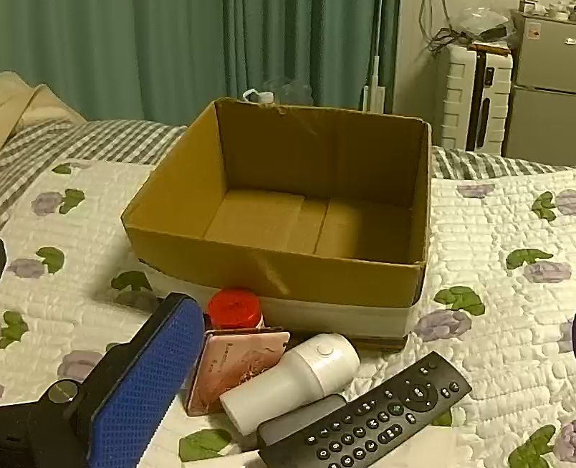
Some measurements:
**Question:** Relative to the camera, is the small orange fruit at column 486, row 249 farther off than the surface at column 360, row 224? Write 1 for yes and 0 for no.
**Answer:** Not in view.

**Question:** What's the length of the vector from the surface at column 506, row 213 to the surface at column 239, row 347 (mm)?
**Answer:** 334 millimetres.

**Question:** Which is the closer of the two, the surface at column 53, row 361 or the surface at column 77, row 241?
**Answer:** The surface at column 53, row 361.

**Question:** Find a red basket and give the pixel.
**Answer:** Red basket not visible.

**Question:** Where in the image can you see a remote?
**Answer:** column 367, row 428

